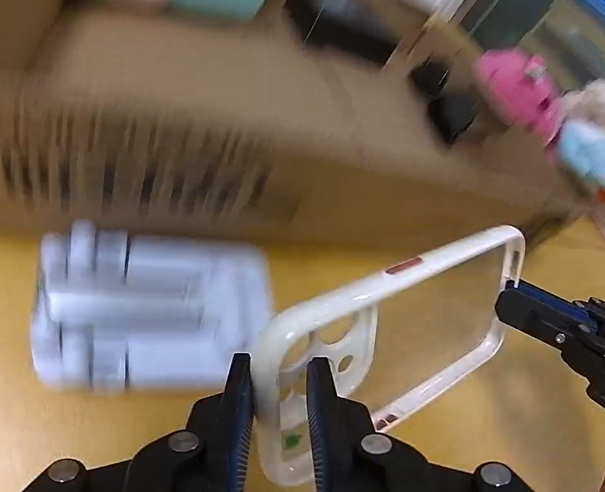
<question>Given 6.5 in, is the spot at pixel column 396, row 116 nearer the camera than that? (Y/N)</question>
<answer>N.</answer>
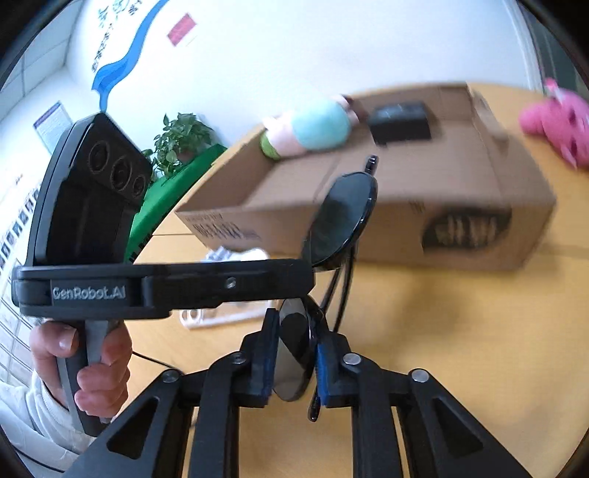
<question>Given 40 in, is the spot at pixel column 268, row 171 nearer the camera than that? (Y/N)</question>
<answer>Y.</answer>
